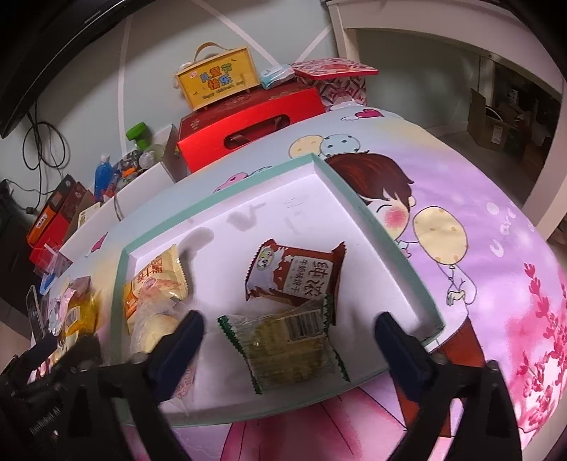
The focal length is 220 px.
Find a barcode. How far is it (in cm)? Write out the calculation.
Location: (304, 325)
Endpoints: (287, 330), (322, 322)
Size in the image = √((322 − 287)² + (330 − 322)²) = 36 px
Real size ≈ 2.3 cm
Depth = focal length × real size / size in the image = 220 × 2.3 / 36 = 14.1 cm
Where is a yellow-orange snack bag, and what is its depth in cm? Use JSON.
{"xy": [162, 279], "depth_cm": 18.5}
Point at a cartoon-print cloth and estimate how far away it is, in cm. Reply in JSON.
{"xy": [447, 235], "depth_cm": 16.5}
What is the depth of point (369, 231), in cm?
18.4
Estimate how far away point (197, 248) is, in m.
0.241
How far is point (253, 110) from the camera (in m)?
0.388
